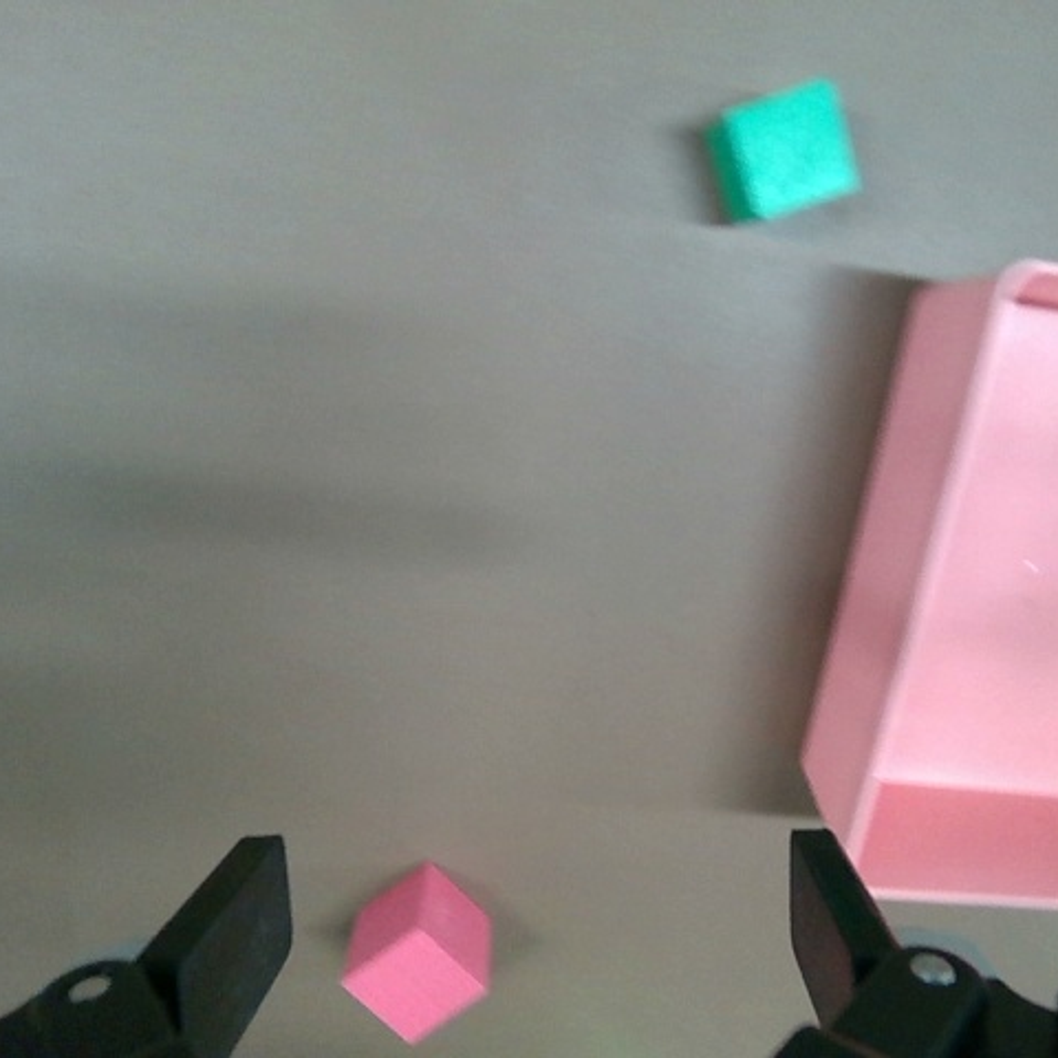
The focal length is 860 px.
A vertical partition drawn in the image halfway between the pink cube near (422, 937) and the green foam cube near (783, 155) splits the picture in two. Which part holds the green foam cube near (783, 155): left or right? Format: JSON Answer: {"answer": "right"}
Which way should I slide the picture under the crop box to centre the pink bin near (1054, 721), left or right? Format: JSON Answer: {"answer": "left"}
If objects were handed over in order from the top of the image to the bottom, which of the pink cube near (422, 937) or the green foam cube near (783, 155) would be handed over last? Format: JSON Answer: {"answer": "the pink cube"}
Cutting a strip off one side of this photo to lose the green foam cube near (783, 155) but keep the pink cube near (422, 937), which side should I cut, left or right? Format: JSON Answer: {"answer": "right"}
